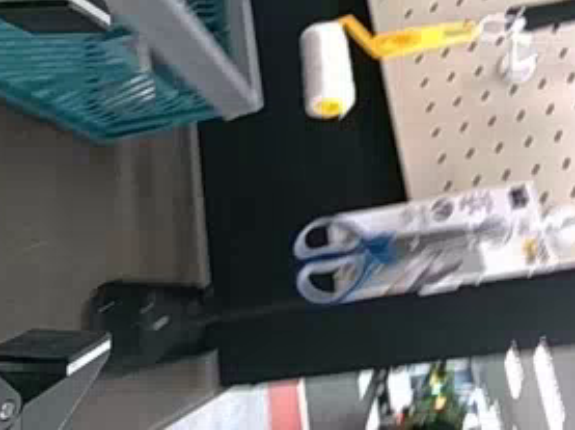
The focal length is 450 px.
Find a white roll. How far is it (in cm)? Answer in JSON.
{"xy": [331, 88], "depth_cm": 39.1}
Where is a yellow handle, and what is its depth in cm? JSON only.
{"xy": [418, 40], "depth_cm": 39.8}
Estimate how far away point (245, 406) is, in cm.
238.3
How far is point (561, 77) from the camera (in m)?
0.461
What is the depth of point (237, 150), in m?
0.600
